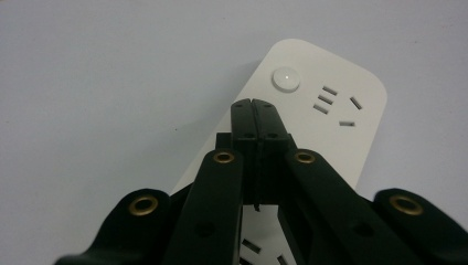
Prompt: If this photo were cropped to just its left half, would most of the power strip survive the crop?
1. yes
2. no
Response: 2

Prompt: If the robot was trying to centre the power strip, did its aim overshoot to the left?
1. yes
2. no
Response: 1

